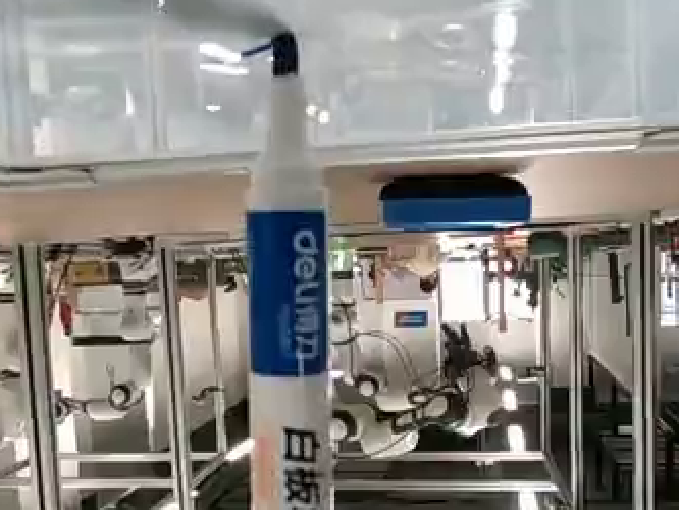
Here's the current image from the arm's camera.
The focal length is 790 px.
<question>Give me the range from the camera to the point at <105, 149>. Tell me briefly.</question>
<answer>Close to 27.7 centimetres.</answer>
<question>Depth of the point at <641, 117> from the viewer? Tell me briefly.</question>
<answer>Somewhere near 26.0 centimetres.</answer>
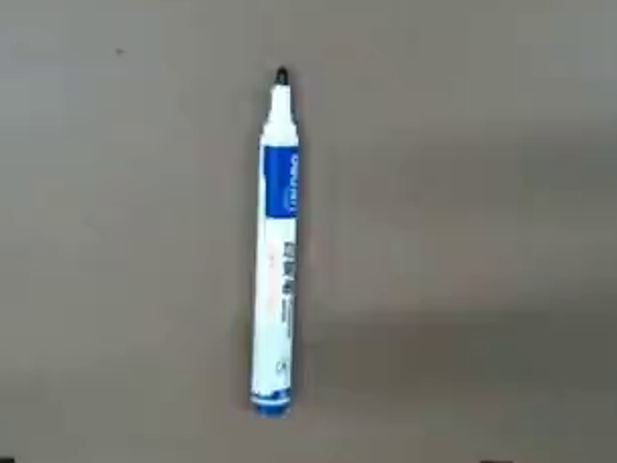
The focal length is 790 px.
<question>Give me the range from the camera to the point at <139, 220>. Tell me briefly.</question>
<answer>Close to 31.5 centimetres.</answer>
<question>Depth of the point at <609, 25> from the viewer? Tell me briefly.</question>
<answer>Somewhere near 30.6 centimetres.</answer>
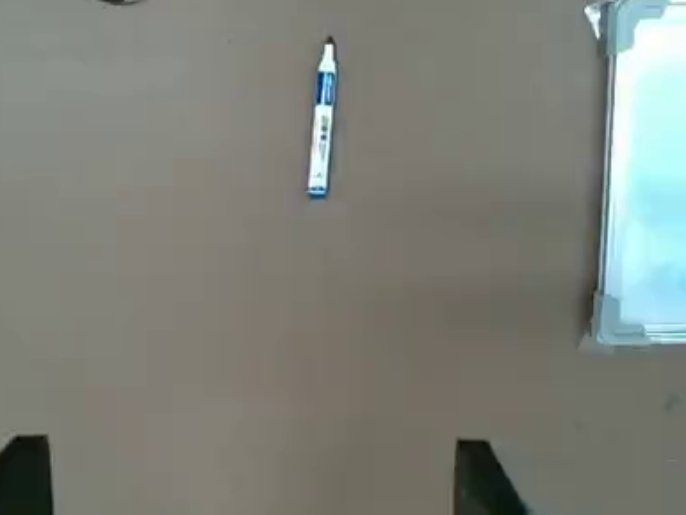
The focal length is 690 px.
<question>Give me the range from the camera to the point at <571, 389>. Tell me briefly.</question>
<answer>Close to 64.7 centimetres.</answer>
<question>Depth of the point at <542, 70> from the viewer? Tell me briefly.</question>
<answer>Somewhere near 59.3 centimetres.</answer>
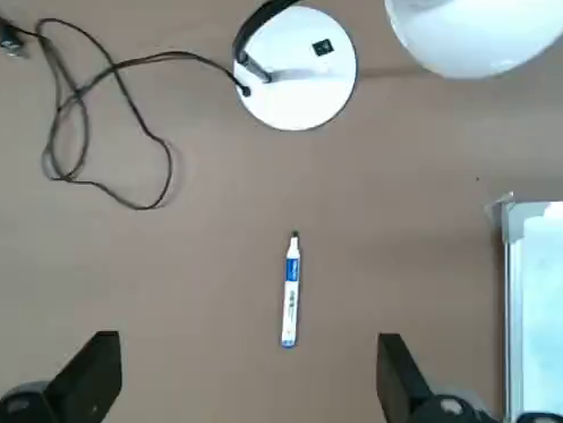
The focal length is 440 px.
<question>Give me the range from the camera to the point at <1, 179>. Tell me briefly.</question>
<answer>Close to 54.5 centimetres.</answer>
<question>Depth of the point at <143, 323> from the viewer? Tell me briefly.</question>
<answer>Somewhere near 54.3 centimetres.</answer>
